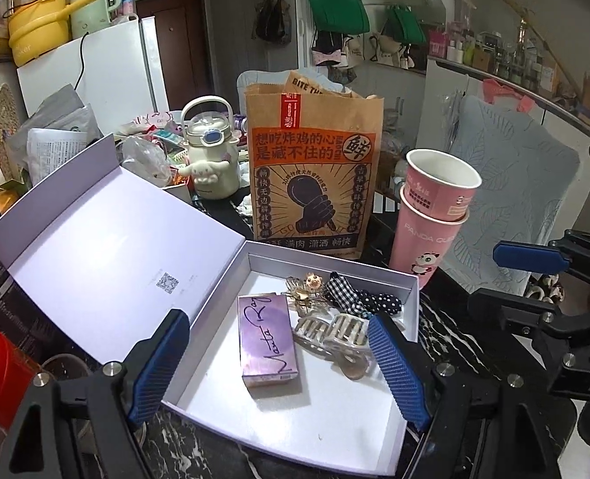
Of pixel [321, 41] and pixel [450, 40], which one is farther from the camera?
Answer:
pixel [321, 41]
Work out how far pixel [158, 241] is from the camera's viewpoint. Use mm. Roughly is fine.
Answer:
~285 millimetres
depth from camera for pixel [231, 58]
Use mm. Roughly is fine.
Answer:
~2651 millimetres
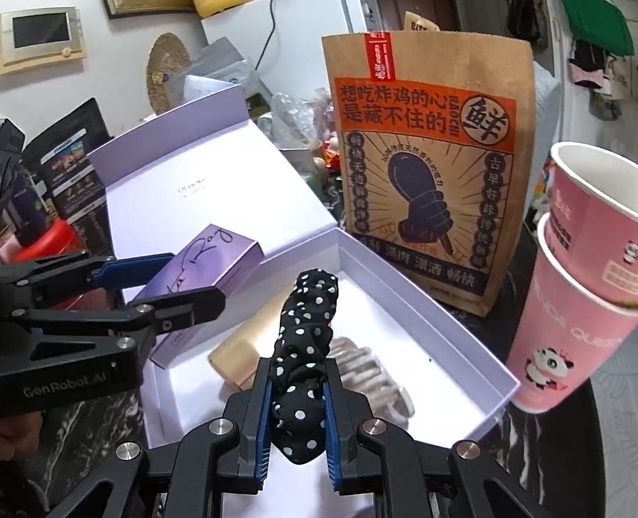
Of pixel [274, 486] and pixel [268, 148], which one is farther from the camera?
Answer:
pixel [268, 148]
Work out how far pixel [162, 51] is from the camera's viewpoint. Use mm. Roughly is fine.
Answer:
~498 millimetres
depth from camera for pixel [493, 134]
Use mm. Roughly is fine.
Answer:
~166 millimetres
